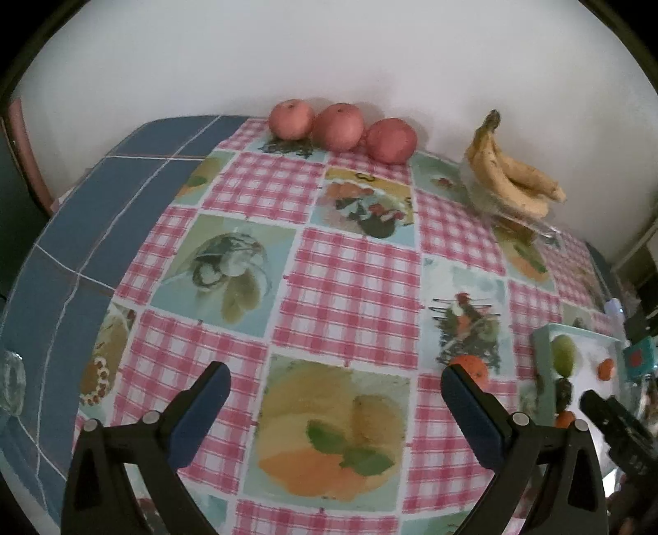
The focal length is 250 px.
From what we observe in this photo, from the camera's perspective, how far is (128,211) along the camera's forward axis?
234 mm

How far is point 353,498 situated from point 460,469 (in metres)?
0.097

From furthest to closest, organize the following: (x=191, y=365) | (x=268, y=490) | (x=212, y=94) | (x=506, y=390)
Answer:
(x=212, y=94) → (x=506, y=390) → (x=191, y=365) → (x=268, y=490)

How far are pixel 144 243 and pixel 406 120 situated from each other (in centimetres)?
43.7

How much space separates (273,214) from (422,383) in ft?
0.724

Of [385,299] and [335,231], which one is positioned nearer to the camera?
[385,299]

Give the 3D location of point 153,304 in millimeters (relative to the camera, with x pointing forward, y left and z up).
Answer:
(187, 164, -14)

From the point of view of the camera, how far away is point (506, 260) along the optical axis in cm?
27.8

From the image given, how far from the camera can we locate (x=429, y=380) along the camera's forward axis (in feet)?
0.640

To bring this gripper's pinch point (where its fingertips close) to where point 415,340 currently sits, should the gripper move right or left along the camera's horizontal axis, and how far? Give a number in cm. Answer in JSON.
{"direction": "right", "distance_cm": 7.3}

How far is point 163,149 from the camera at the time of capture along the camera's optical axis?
30.7 cm

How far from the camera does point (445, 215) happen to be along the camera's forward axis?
301 millimetres

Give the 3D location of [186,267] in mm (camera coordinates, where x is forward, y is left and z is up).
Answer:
(211, 140, 20)

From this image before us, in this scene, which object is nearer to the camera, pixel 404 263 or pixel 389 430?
pixel 389 430

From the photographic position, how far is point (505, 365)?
0.690 feet

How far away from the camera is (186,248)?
221 millimetres

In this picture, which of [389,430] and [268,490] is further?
[389,430]

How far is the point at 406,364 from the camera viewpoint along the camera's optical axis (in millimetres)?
200

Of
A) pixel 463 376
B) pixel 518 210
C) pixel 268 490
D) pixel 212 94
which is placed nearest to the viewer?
pixel 463 376

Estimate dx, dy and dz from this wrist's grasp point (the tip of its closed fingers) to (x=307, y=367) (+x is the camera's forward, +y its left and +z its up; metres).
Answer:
(0.057, 0.019, -0.025)

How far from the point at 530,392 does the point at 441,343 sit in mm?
135

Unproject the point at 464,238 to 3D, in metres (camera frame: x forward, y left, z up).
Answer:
(0.281, -0.164, 0.062)

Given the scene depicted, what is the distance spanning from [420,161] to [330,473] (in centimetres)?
44.1

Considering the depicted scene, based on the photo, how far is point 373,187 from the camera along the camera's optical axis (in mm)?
302

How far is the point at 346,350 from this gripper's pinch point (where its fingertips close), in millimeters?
71

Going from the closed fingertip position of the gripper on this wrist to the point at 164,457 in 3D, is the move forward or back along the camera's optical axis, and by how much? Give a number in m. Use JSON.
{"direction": "back", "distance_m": 0.086}

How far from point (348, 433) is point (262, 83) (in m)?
0.522
